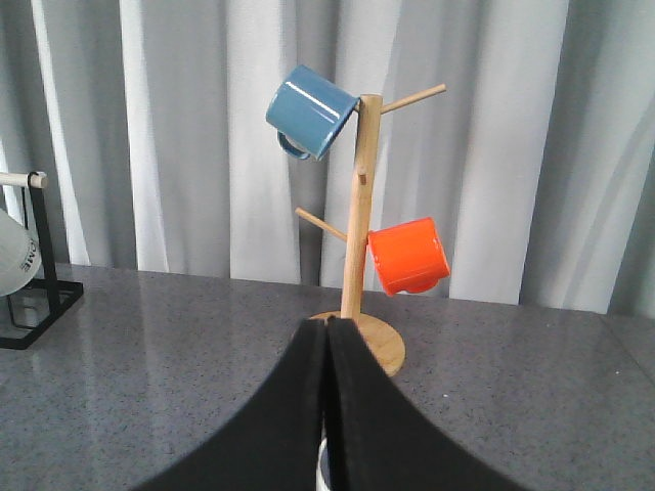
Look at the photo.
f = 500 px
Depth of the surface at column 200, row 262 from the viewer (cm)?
Maybe 74.8cm.
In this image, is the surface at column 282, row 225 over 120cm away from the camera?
nope
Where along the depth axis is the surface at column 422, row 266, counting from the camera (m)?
The camera is 0.506m from the surface at column 422, row 266.
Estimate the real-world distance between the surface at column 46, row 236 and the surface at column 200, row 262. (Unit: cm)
Straight line: 21.9cm.
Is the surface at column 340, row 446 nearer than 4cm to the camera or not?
nope
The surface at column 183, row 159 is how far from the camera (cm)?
68.6cm or so.
